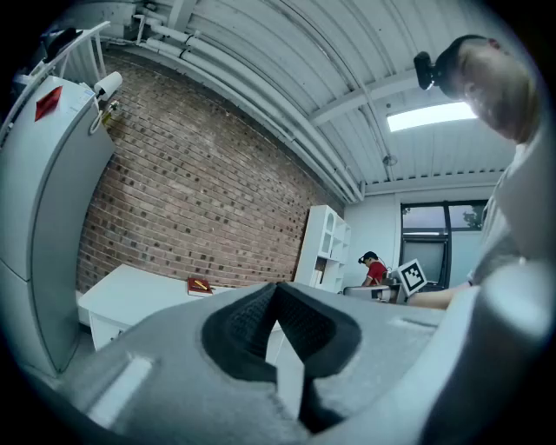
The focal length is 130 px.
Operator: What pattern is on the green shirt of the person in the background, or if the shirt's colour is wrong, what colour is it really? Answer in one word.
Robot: Red
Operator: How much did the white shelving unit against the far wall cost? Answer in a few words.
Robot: Can't tell from the photo.
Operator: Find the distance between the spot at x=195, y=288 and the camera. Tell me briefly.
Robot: Roughly 0.79 m.
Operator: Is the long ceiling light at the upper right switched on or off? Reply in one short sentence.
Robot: The ceiling light is switched on.
